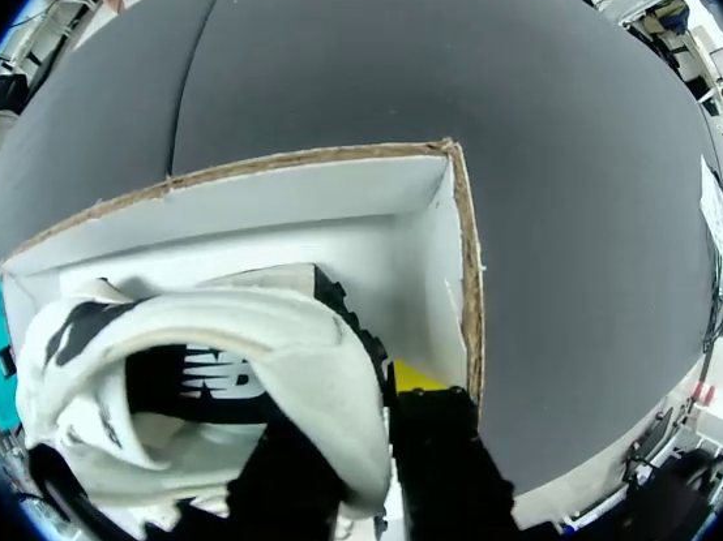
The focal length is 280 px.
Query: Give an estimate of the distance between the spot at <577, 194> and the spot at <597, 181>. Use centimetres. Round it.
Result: 4 cm
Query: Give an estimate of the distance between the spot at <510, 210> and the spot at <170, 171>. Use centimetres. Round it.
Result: 26 cm
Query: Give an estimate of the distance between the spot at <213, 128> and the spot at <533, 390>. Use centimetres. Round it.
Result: 33 cm
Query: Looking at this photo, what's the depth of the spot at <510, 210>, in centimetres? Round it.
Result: 18 cm
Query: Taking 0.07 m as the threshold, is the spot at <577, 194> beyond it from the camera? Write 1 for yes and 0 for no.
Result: 1
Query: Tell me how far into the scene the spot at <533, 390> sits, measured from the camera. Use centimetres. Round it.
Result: 19 cm
